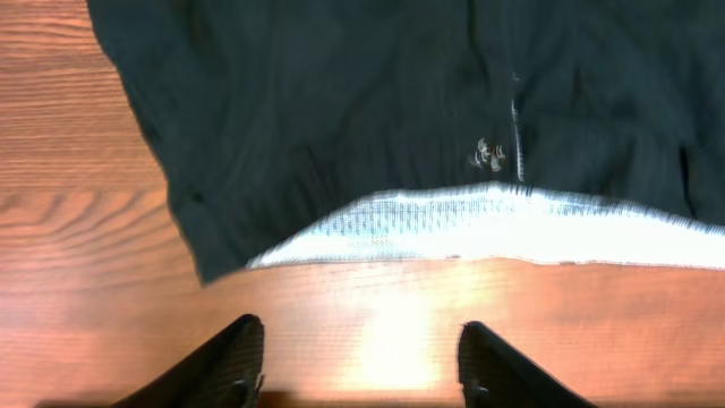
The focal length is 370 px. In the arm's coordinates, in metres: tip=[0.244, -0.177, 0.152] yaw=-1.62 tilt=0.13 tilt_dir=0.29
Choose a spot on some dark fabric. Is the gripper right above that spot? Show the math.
Dark fabric: pixel (315, 102)
Going straight down, the gripper lands at: (372, 180)
Gap right in the picture ≈ -0.036 m
Gap up in the picture ≈ 0.047 m
Picture right, in the arm's axes = (cos(yaw), sin(yaw)) = (cos(-1.62), sin(-1.62)) = (-0.049, -0.999)
Picture up, in the arm's axes = (-sin(yaw), cos(yaw)) = (0.999, -0.049)
Move = gap right × picture right + gap up × picture up = -0.036 × (-0.049, -0.999) + 0.047 × (0.999, -0.049) = (0.049, 0.034) m
New position = tip + move = (0.244, -0.177) + (0.049, 0.034) = (0.293, -0.143) m
Length of the move = √(0.049² + 0.034²) = 0.060 m
Lined up (within 0.02 m)? 0.060 ≥ 0.02, so no
